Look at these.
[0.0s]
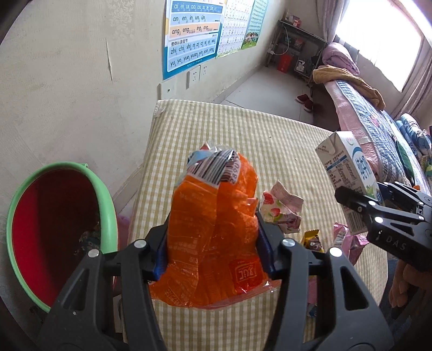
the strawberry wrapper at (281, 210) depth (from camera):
19 centimetres.
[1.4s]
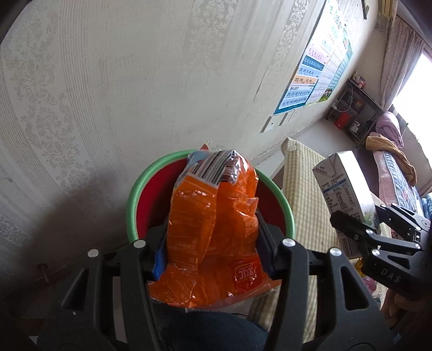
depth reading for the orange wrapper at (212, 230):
9 centimetres.
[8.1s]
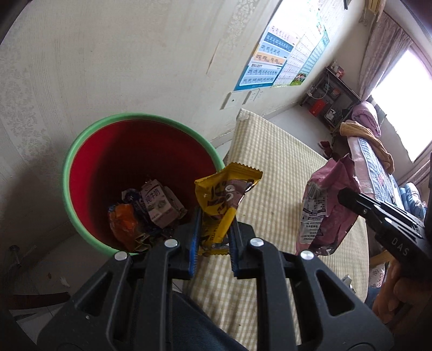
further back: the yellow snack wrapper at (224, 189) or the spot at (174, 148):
The spot at (174, 148).
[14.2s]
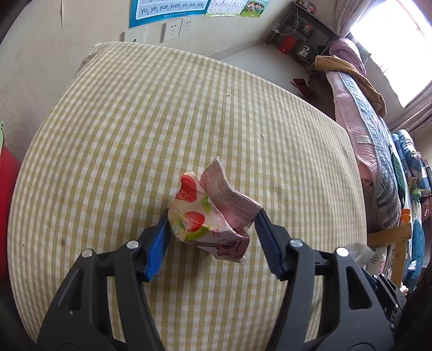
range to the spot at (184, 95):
17 centimetres.
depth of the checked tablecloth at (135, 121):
14 centimetres.
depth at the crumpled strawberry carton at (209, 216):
10 centimetres.
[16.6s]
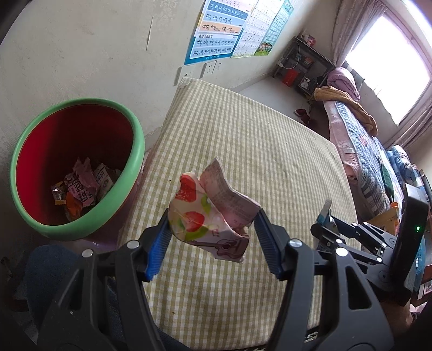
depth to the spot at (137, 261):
6 centimetres.
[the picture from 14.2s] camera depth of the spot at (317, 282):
14 centimetres.
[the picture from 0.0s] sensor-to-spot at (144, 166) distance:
24 centimetres.
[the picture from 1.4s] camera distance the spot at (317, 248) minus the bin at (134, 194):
5 centimetres.
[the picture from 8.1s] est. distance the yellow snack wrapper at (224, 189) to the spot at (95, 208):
28 centimetres.
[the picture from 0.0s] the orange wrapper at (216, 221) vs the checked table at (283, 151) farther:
The checked table.
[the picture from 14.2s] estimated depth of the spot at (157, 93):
16 centimetres.
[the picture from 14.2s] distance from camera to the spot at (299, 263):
6 centimetres.
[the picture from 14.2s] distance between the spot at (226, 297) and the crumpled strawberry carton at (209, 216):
8 centimetres.
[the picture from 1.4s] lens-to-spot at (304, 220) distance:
28 centimetres.
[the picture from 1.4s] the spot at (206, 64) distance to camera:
25 centimetres.
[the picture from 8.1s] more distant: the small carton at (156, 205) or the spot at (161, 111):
The spot at (161, 111).
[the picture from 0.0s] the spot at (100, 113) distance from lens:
34 centimetres.
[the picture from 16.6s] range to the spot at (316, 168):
37 centimetres.
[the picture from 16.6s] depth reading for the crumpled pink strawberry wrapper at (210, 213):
10 centimetres.
